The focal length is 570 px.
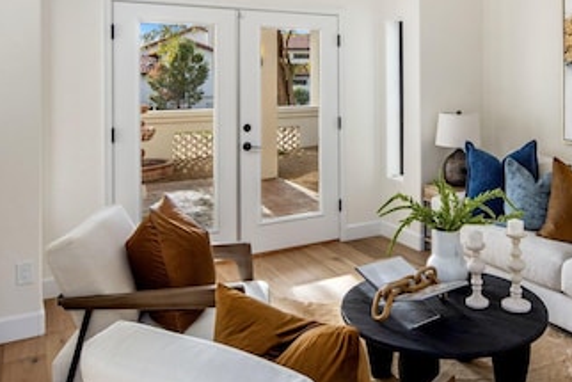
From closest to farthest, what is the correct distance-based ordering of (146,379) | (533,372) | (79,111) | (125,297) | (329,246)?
(146,379)
(125,297)
(533,372)
(79,111)
(329,246)

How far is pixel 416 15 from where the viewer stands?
14.7 feet

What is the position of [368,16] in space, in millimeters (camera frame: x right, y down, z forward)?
(733, -1551, 4931)

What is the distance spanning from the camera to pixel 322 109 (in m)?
4.91

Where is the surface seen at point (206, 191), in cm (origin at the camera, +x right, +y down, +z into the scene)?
(-59, -2, 469)

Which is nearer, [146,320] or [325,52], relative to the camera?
[146,320]

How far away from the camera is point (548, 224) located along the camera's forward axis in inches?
129

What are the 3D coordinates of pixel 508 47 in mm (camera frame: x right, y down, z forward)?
(1844, -1184, 4422)

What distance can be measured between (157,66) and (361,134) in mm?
1809

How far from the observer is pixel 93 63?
4.17 m

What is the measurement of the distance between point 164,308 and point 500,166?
256 cm

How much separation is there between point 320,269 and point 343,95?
4.97ft

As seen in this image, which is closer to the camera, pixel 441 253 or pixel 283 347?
pixel 283 347

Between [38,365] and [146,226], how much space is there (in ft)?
3.95

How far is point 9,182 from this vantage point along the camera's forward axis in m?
3.47

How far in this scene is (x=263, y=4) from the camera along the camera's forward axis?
14.9 feet

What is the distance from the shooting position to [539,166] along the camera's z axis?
3790mm

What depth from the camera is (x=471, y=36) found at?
15.3ft

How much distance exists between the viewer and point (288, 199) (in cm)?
496

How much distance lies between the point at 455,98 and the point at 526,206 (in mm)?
1495

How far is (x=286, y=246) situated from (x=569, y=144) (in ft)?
7.99

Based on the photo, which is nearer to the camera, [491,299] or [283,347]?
[283,347]

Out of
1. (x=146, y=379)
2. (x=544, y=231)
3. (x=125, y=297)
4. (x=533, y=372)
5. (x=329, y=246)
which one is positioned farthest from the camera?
(x=329, y=246)
